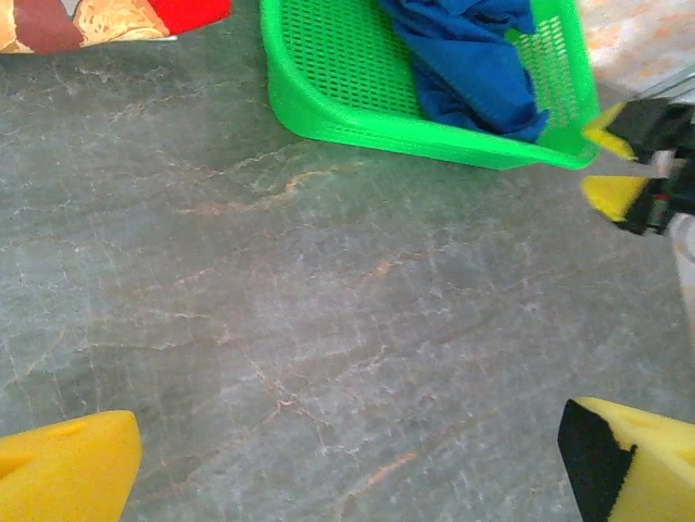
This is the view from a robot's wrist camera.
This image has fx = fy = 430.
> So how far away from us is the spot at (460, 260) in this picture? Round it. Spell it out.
forty-five centimetres
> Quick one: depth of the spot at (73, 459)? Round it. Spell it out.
seven centimetres
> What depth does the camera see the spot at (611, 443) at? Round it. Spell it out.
eight centimetres
